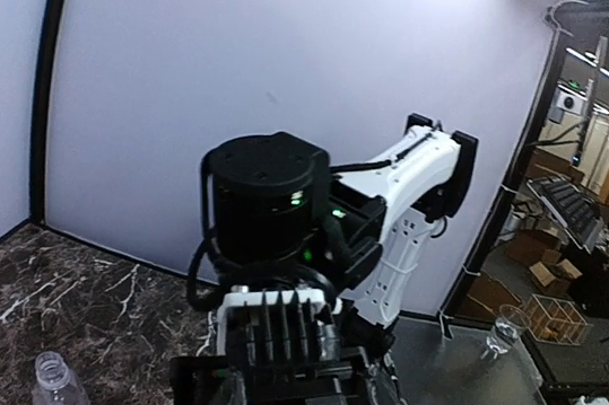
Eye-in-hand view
<question>After flipping this image so top swaps with bottom, is the bottle at column 58, row 383 on the left or right?</question>
<answer>left</answer>
<question>Placing a thin print of this photo face down on a lightbox and looking down through the paper, which side would the bottle at column 58, row 383 appear on: right or left?</question>
<answer>right</answer>
